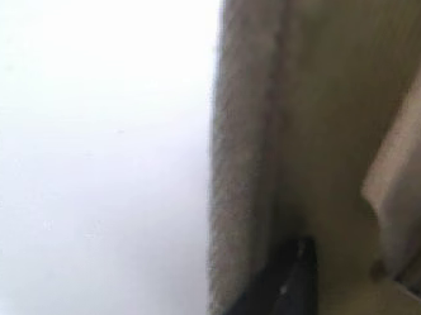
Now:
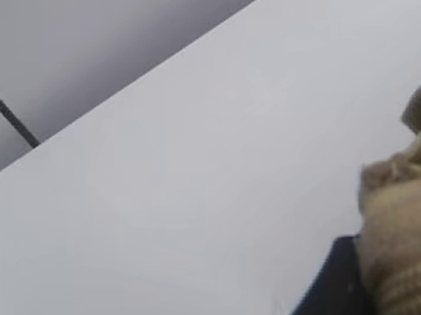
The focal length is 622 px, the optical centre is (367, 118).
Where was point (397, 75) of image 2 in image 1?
hidden
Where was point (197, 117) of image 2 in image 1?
out of view
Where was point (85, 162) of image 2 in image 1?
out of view
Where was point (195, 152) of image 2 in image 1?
out of view
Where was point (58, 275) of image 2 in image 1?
out of view
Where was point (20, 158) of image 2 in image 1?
out of view
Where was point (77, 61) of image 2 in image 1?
out of view
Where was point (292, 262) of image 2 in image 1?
[30, 212]
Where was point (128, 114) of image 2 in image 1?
out of view
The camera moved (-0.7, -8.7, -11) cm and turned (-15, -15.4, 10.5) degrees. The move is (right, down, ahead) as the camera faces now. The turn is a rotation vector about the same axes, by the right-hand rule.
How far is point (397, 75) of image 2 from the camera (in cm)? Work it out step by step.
Match in image 1: hidden, so can't triangulate
Estimated depth ≈ 40.2 cm
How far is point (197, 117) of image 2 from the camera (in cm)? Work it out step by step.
Match in image 1: out of view, so can't triangulate
Estimated depth ≈ 40.0 cm
